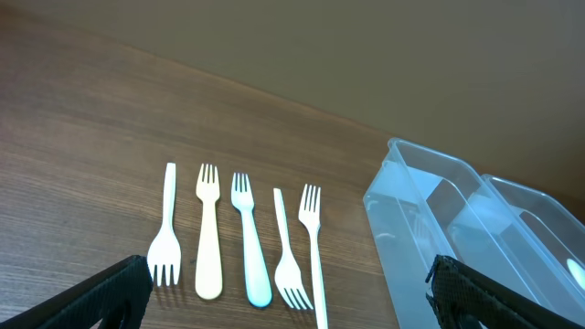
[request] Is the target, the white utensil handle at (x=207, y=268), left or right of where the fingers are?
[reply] It's left for the white utensil handle at (x=207, y=268).
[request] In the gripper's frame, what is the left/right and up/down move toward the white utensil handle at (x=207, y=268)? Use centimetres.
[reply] Move 7.4 cm to the left and 12.2 cm down.
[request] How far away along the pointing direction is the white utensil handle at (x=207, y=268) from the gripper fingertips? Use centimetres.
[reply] I'd say 12.1 cm.
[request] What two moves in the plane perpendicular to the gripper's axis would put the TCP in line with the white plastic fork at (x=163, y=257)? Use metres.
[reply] To line the gripper up with the white plastic fork at (x=163, y=257) in its own frame, it should move 0.110 m to the left and 0.108 m down.
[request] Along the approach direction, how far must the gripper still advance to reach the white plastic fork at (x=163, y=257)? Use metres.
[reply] Roughly 0.120 m.
